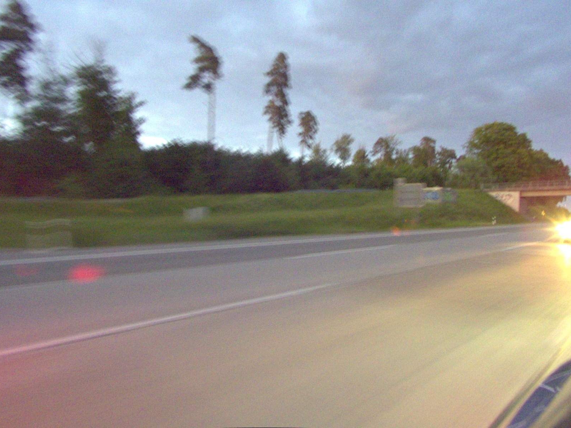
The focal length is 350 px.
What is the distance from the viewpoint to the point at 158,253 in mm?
12164

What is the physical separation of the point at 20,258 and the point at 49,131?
40.5 meters

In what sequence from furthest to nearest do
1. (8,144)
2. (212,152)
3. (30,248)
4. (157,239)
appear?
(212,152) → (8,144) → (157,239) → (30,248)

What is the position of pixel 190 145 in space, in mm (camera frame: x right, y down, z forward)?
(-16358, -11318, 59958)

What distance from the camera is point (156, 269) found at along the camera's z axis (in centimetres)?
904

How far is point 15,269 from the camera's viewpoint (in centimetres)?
877

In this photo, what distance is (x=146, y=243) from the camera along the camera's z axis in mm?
16025

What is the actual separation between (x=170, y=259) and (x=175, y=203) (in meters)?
27.2

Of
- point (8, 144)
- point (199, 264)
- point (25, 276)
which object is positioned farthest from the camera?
point (8, 144)

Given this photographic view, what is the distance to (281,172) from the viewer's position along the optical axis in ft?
203

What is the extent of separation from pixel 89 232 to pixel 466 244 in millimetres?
17775

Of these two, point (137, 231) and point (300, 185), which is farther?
point (300, 185)

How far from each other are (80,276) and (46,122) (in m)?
44.4

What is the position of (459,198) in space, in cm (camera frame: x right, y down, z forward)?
(3145, -279, 6628)

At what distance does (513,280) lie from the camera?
8162mm

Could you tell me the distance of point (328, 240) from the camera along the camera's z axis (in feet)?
61.8

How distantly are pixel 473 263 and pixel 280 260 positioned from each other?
5.71 metres

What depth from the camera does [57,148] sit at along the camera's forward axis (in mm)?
43212

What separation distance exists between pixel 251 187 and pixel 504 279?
50555mm

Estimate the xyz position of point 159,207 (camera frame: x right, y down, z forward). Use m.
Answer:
(-12.60, -0.59, 34.69)

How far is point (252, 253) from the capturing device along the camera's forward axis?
12.9m

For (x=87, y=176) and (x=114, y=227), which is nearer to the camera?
(x=114, y=227)
